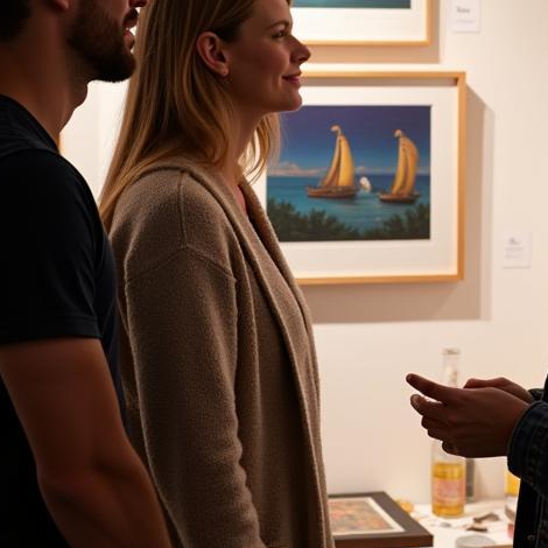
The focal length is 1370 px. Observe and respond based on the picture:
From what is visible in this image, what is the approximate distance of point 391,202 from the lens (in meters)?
3.31

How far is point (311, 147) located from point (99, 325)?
6.45 feet

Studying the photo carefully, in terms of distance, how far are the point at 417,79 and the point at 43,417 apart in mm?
2166

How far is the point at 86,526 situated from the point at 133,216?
53 cm

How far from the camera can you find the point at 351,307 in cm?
334

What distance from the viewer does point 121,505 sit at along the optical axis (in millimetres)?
1328

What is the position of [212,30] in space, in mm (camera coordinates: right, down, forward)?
(-84, -335, 1897)

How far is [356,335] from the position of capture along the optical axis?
335cm

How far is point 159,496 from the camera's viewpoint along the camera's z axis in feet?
5.74

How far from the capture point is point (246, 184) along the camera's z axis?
2.03 m

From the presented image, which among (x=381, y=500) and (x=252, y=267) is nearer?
(x=252, y=267)

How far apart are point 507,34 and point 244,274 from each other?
5.86 ft

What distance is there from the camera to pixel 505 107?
11.0ft

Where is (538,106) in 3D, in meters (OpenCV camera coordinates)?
(0.65, -0.42, 3.36)

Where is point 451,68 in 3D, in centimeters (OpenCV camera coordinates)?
(43, -50, 332)

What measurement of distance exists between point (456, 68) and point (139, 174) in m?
1.69

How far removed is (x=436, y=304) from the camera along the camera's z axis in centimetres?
337

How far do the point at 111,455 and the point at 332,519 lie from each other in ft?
6.11

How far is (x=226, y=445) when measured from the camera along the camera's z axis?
5.52 feet
